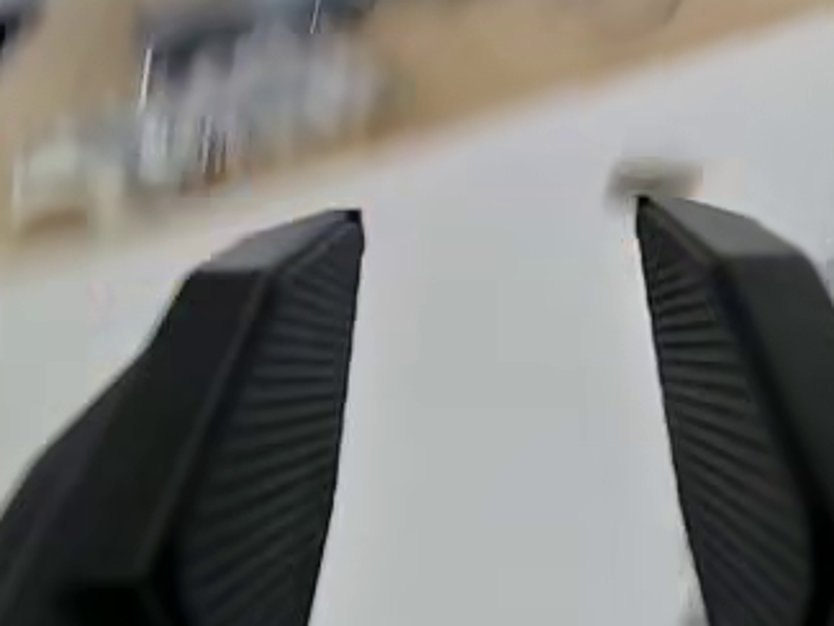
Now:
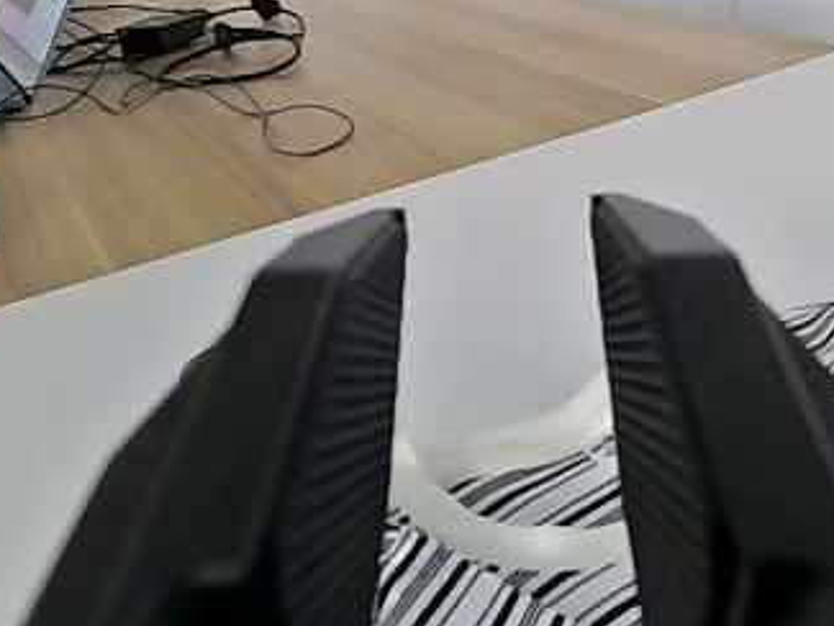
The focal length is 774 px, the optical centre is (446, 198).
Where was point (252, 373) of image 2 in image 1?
on the gripper
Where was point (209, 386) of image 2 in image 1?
on the gripper
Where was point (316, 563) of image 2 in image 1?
on the gripper
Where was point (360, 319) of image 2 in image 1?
on the gripper
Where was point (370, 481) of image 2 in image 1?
on the gripper
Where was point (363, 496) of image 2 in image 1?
on the gripper
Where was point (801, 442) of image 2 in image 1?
on the gripper
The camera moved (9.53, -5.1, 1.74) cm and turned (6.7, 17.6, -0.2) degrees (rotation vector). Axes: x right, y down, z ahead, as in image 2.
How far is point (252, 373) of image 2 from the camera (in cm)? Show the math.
Same point in image 1: it moves with the camera, so can't triangulate
Estimated depth: about 6.5 cm
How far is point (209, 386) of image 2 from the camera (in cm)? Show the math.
Same point in image 1: it moves with the camera, so can't triangulate
Estimated depth: about 6.4 cm
